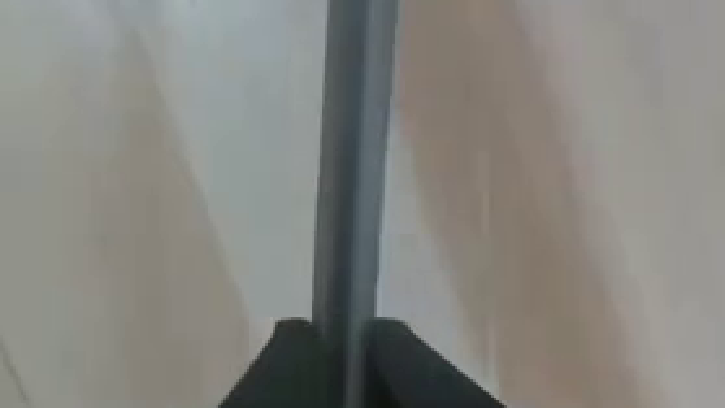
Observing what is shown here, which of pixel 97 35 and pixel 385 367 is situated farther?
pixel 97 35

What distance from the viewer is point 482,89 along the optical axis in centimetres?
18.3

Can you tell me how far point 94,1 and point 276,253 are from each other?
2.30 inches

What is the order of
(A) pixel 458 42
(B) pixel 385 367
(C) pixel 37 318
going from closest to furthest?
(B) pixel 385 367, (C) pixel 37 318, (A) pixel 458 42

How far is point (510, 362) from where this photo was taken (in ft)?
0.624

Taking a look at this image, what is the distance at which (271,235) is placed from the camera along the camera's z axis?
6.48 inches

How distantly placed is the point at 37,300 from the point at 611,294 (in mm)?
127

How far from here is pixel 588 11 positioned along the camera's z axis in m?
0.193

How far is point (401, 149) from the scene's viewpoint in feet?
0.577

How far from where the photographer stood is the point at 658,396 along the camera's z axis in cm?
20.9

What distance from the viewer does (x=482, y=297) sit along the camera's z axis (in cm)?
18.6

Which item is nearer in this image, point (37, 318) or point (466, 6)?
point (37, 318)

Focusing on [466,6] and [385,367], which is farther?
[466,6]

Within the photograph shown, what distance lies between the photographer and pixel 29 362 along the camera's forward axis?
0.479 ft

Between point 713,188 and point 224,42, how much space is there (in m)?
0.123

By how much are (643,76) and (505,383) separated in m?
0.076

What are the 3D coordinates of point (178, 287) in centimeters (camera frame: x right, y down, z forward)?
(-3.5, 1.6, 15.7)

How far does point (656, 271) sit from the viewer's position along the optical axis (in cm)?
20.6

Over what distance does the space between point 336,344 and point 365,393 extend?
0.039 feet

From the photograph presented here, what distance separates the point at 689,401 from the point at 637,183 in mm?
55

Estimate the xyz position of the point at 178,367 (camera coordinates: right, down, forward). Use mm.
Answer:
(-35, 31, 158)

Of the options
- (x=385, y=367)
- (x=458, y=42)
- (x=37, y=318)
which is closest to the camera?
(x=385, y=367)

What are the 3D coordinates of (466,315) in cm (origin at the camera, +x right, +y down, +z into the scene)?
(2.1, 2.4, 18.5)
